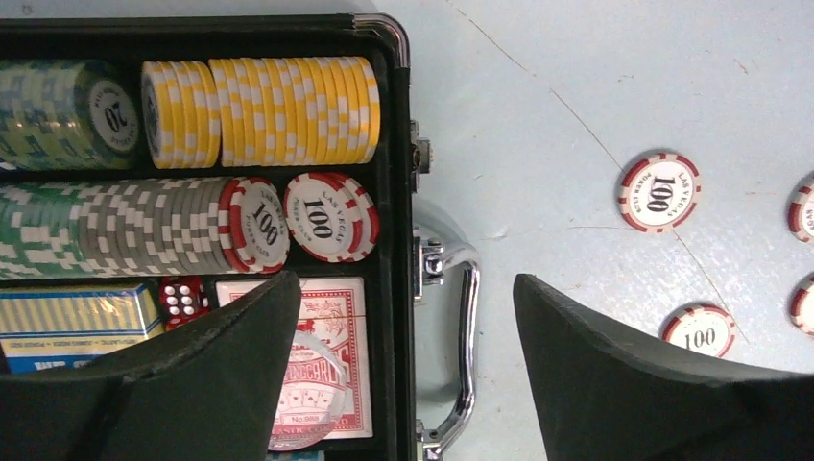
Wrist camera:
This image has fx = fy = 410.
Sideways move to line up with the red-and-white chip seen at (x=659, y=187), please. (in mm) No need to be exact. 125 to the right
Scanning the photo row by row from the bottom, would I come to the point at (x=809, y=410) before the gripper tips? yes
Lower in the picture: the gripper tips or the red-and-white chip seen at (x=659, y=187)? the gripper tips
